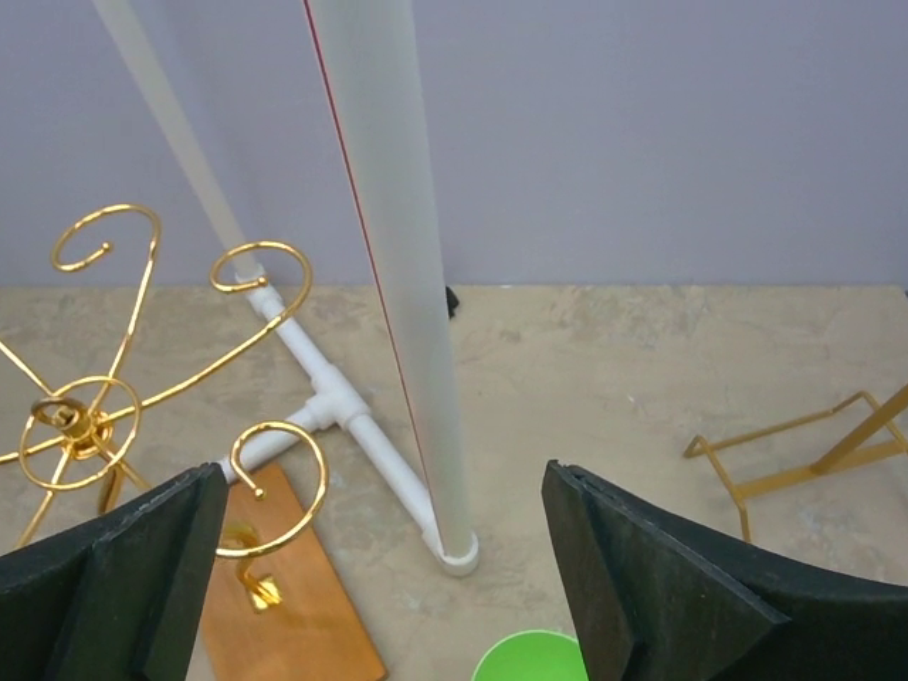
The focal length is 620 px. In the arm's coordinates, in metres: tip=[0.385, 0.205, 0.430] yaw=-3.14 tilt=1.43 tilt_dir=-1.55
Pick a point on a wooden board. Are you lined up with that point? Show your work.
Wooden board: at (300, 641)
Where the gripper would land if it went straight down: (466, 680)
Offset right in the image ≈ -0.131 m
Offset up in the image ≈ 0.027 m
Image right, in the arm's axes = (cos(yaw), sin(yaw)) = (cos(-3.14), sin(-3.14)) = (-1.000, -0.002)
Image up, in the arm's axes = (-sin(yaw), cos(yaw)) = (0.002, -1.000)
Move = offset right × image right + offset up × image up = -0.131 × (-1.000, -0.002) + 0.027 × (0.002, -1.000) = (0.131, -0.027) m
Target = tip + move = (0.385, 0.205) + (0.131, -0.027) = (0.516, 0.178) m
Distance to move = √(0.131² + (-0.027)²) = 0.134 m
Lined up (within 0.02 m)? 0.134 ≥ 0.02, so no
